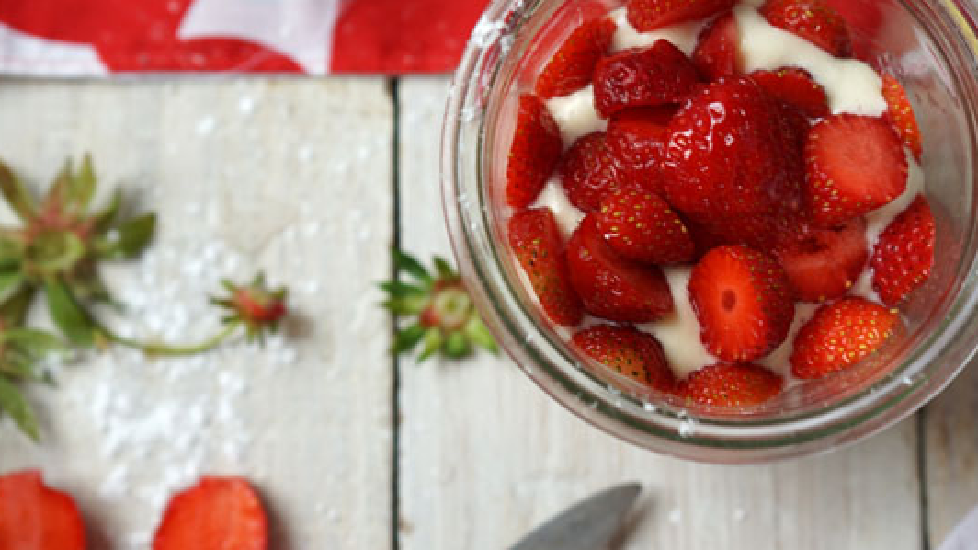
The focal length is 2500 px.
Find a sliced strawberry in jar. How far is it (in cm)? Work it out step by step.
Pixel: (545, 263)
Opposite edges: (523, 208), (568, 324)
Apparent size = sqrt((568 - 523)**2 + (324 - 208)**2) = 124 px
Real size ~ 1.9 cm
Depth = focal length * real size / apparent size = 2500 * 1.9 / 124 = 38.3 cm
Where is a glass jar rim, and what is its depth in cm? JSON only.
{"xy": [664, 412], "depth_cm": 36.2}
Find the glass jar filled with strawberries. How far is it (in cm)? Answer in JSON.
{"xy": [738, 168], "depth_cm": 36.6}
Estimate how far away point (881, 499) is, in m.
0.43
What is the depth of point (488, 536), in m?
0.43
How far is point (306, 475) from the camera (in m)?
0.43
